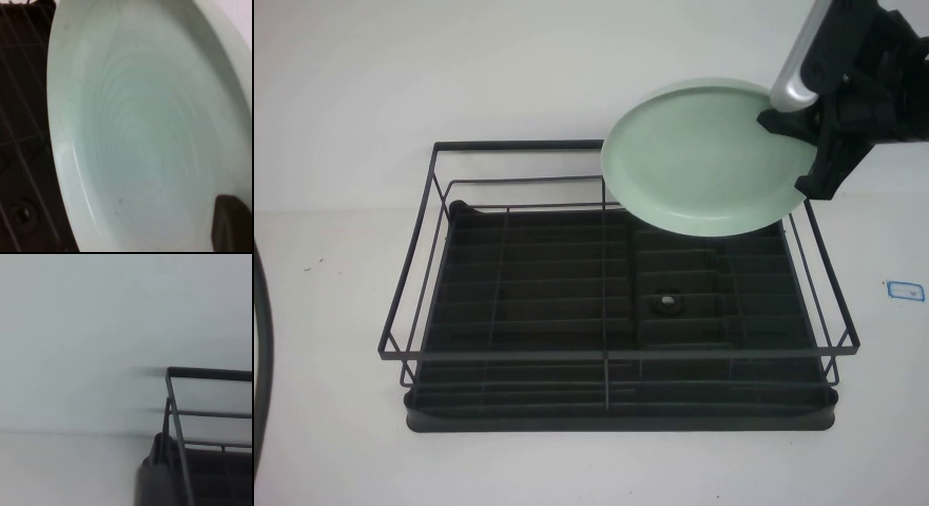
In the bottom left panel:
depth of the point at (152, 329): 593 millimetres
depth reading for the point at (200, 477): 668 millimetres
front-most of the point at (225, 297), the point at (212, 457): The point at (225, 297)
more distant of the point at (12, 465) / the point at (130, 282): The point at (12, 465)
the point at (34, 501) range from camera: 626 millimetres
